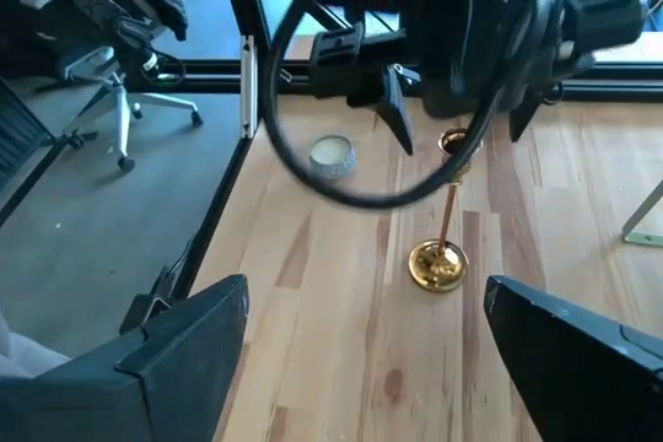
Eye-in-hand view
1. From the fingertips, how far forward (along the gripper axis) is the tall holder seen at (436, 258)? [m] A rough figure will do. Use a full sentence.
The gripper's remaining advance to be level with the tall holder seen at (436, 258) is 0.31 meters.
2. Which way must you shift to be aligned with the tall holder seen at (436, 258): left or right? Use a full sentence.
Relative to my fingers, the tall holder seen at (436, 258) is on my right.
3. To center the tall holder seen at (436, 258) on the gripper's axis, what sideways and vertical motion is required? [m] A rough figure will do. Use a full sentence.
To line the gripper up with the tall holder seen at (436, 258) in its own frame, it should move 0.10 meters to the right and 0.14 meters down.
